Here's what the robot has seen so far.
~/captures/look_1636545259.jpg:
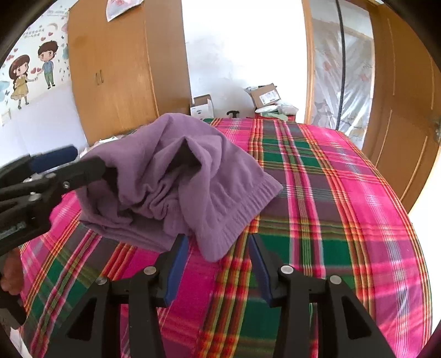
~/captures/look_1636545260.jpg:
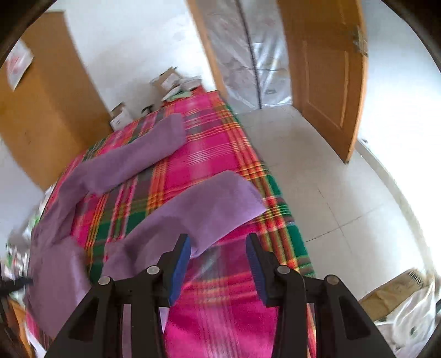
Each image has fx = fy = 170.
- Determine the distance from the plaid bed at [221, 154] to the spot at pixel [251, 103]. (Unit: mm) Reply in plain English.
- The actual distance between the plaid bed at [221, 154] and the spot at pixel [251, 103] is close to 1698 mm.
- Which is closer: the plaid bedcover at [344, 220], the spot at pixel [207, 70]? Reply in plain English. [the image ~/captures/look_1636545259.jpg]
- Between the plaid bedcover at [344, 220] and the spot at pixel [207, 70], the one closer to the camera is the plaid bedcover at [344, 220].
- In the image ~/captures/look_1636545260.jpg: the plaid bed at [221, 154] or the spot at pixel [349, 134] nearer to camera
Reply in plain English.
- Between the plaid bed at [221, 154] and the spot at pixel [349, 134], the one closer to the camera is the plaid bed at [221, 154].
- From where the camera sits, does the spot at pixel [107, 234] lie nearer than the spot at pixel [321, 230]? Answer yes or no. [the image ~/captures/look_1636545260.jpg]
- Yes.
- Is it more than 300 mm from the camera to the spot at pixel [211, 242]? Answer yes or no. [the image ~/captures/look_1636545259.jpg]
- No.
